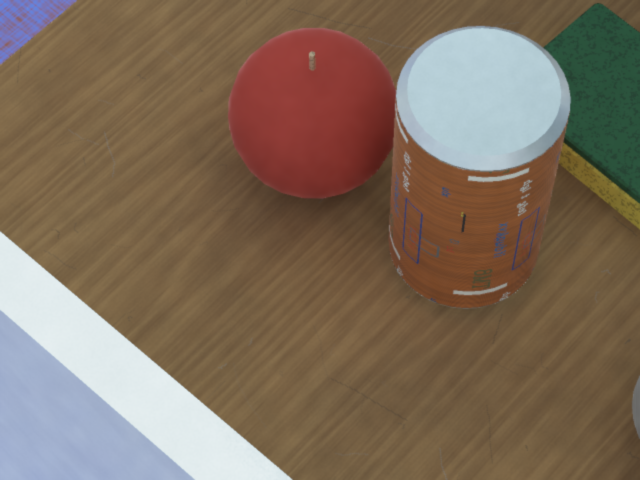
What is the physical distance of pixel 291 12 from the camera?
78.5 centimetres

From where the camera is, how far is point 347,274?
2.349ft

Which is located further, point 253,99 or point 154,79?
point 154,79

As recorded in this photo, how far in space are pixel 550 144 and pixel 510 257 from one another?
76 millimetres

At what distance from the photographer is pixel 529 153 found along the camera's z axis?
604 millimetres

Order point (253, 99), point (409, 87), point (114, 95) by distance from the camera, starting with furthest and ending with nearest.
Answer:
point (114, 95) > point (253, 99) > point (409, 87)

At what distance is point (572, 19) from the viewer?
78.2cm

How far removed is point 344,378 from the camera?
2.270 ft

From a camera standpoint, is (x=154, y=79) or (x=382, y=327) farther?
(x=154, y=79)

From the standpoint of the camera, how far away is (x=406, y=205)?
2.150 feet

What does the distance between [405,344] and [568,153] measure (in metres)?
0.115

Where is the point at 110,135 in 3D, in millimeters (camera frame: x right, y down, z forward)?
(-97, -48, 753)

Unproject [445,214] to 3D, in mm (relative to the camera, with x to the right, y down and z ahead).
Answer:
(49, -10, 637)

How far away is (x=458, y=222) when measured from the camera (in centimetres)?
63.9

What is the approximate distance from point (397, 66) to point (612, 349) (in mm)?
172

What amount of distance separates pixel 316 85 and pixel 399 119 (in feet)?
0.244

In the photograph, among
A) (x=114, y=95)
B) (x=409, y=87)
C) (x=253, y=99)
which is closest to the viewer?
(x=409, y=87)

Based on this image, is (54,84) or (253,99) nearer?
(253,99)

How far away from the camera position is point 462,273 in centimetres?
67.5

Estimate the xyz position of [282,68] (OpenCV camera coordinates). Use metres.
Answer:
(-0.016, -0.072, 0.687)

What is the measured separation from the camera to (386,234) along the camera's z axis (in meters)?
0.726

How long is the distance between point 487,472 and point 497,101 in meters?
0.158

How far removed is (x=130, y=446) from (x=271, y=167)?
18.8 cm
